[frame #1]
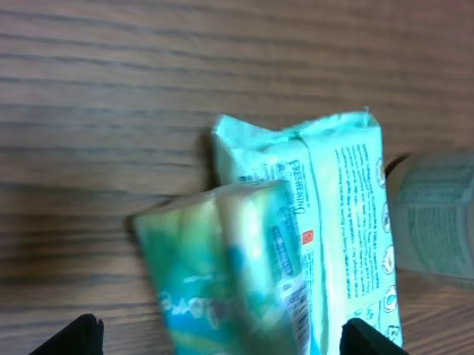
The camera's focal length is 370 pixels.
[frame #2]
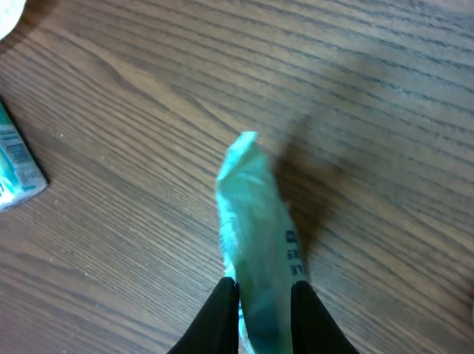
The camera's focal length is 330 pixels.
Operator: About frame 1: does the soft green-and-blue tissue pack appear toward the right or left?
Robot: right
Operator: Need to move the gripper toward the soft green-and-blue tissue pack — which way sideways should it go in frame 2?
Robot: left
